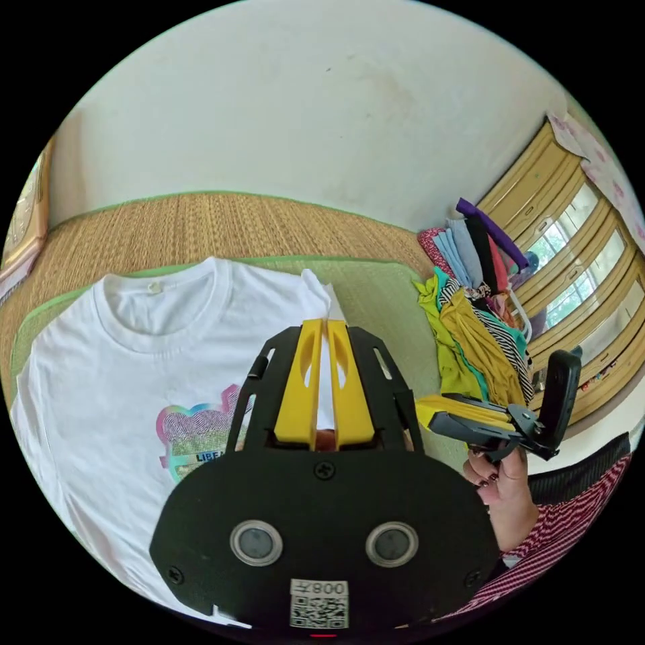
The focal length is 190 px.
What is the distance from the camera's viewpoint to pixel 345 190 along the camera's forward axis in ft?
1.889

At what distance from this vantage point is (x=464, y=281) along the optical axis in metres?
0.748

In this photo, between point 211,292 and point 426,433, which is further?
point 426,433

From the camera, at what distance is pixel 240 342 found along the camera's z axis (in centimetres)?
24.4

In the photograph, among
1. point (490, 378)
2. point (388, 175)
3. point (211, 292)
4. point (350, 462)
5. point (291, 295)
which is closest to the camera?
point (350, 462)

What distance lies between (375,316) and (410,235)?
0.780 metres

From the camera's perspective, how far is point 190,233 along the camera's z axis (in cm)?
29.4

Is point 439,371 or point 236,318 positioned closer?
point 236,318

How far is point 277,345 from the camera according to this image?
98 millimetres

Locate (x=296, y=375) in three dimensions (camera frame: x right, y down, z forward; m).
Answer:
(-0.013, 0.021, 0.083)

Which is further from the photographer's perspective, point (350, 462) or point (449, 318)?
point (449, 318)

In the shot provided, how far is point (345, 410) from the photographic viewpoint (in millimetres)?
70

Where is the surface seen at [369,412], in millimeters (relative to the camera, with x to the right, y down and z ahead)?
(17, 33, 69)

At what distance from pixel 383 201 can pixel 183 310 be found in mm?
837

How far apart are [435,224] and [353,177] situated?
758 mm

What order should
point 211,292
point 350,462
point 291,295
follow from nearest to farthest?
point 350,462 < point 211,292 < point 291,295

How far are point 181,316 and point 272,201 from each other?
1.443 ft

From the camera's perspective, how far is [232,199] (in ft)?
1.299

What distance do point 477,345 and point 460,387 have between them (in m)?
0.162

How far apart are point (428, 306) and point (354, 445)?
0.566m

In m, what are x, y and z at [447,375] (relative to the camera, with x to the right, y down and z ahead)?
(0.301, 0.115, 0.400)

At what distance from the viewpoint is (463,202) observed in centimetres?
71.7

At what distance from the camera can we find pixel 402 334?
42.7cm
